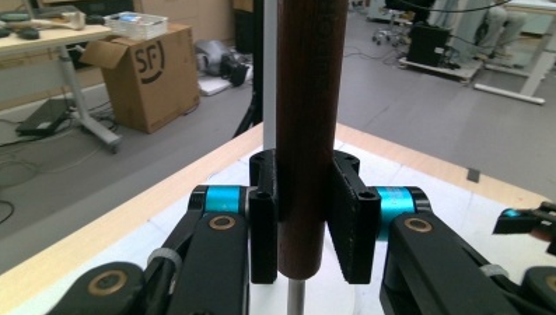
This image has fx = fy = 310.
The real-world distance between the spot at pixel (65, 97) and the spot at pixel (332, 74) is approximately 2.58 meters.
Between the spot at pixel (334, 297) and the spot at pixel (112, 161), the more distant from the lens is the spot at pixel (112, 161).
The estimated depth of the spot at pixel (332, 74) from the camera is 0.08 meters.
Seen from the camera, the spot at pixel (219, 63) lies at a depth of 2.56 meters.
